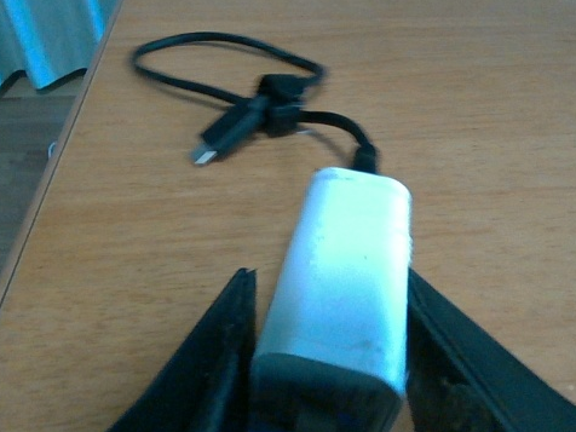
The camera sees the point at [403, 253] at a depth of 3.7 inches.
Along the camera's viewing axis, the point at [552, 84] is 8.6 inches out.
The point at [58, 291] lies at a distance from the point at [473, 98] of about 6.9 inches.
From the lens, the point at [252, 282] is about 4.0 inches away.
The depth of the point at [511, 49] is 9.6 inches.
Measured from the camera, the point at [58, 291] is 4.9 inches away.
In this image, the depth of the point at [473, 98] is roughly 8.1 inches.
